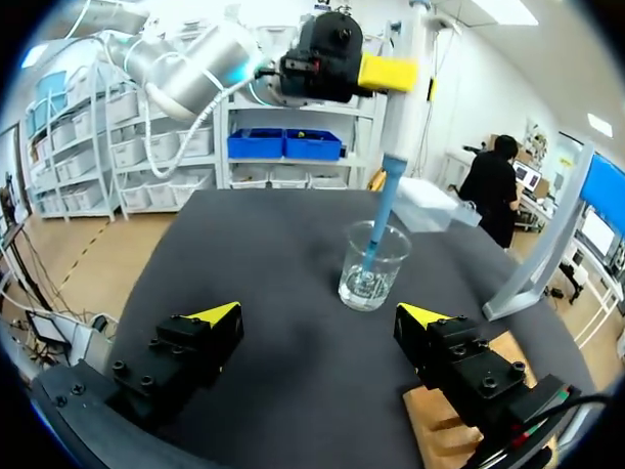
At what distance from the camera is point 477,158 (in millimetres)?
1178

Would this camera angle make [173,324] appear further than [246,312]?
No

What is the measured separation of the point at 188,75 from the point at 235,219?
25.4 cm

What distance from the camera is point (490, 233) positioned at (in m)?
1.187

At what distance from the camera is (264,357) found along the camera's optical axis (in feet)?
0.571

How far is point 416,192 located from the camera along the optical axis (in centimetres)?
37.6

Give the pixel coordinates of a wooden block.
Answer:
[454,426]

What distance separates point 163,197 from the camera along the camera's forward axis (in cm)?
153.2

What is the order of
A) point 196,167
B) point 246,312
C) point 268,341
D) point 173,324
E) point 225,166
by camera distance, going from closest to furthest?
point 173,324 < point 268,341 < point 246,312 < point 225,166 < point 196,167

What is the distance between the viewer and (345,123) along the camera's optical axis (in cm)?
193.9

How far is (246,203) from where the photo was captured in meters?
0.417

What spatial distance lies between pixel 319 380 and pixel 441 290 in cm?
20.5

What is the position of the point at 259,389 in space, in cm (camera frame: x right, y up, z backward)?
(-4.7, -13.3, -14.7)

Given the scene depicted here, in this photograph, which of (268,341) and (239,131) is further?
(239,131)

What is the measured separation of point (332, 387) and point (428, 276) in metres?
0.208

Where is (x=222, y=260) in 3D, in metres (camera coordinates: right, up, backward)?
(-0.123, -0.036, -0.277)

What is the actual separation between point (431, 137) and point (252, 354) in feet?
8.525

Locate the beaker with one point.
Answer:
(372, 265)

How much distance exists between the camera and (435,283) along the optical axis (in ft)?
0.878
